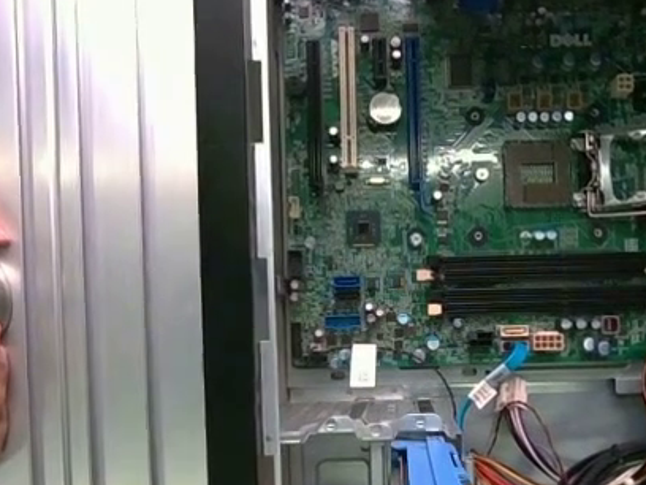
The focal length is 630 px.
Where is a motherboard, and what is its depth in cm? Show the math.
Position in the image: (448, 241)
Edge pixels: (477, 12), (482, 362)
Size in pixels = √((482 − 477)² + (362 − 12)²) = 350 px
True size ≈ 21.8 cm
Depth = focal length × true size ÷ size in pixels = 630 × 21.8 ÷ 350 = 39.2 cm
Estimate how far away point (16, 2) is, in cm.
40.8
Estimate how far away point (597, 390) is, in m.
0.402
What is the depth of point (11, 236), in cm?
41.0
